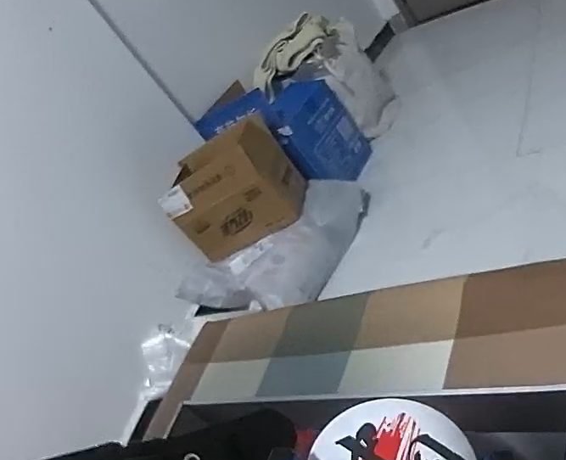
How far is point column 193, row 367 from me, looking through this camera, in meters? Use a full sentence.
Looking through the camera, point column 193, row 367 is about 0.37 metres away.
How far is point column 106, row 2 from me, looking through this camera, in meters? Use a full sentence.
Looking through the camera, point column 106, row 2 is about 1.25 metres away.
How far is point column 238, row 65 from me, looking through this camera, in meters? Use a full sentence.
Looking through the camera, point column 238, row 65 is about 1.57 metres away.
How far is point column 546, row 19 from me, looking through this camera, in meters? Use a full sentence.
Looking through the camera, point column 546, row 19 is about 1.57 metres away.
